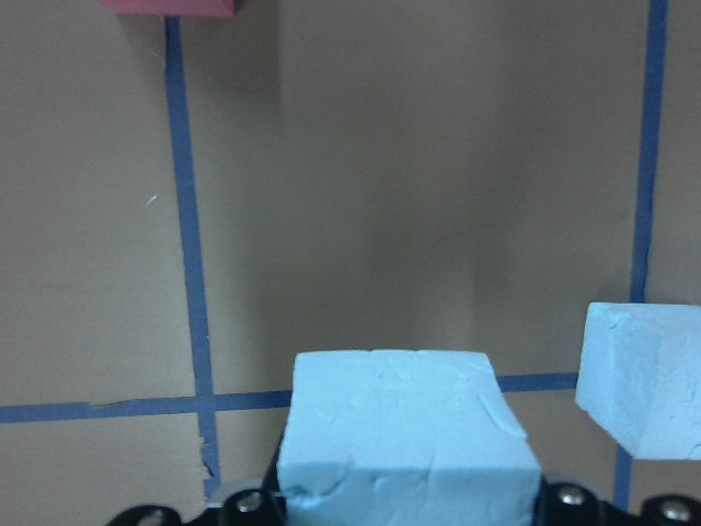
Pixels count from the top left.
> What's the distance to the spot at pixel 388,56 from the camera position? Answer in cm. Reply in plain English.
Estimated at 26cm.
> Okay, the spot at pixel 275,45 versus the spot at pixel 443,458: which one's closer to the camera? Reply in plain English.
the spot at pixel 443,458
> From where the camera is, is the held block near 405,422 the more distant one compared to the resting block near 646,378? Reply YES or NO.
NO
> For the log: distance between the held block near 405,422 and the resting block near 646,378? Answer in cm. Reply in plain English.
They're about 16cm apart.
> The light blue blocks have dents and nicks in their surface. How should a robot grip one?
Gently, to avoid more dents
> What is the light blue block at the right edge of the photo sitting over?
It is sitting over a strip of blue tape on the brown surface.
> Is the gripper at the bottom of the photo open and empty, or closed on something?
Closed on a block
